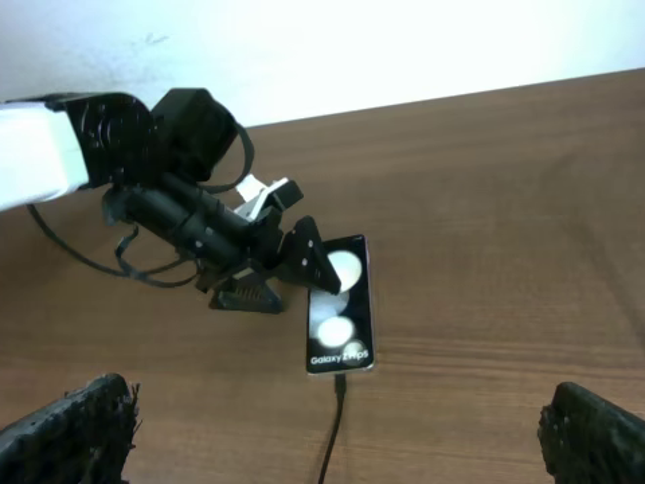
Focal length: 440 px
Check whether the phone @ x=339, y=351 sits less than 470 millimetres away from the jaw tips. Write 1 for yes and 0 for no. 1
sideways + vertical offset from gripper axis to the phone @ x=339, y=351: 6 millimetres to the left, 215 millimetres down
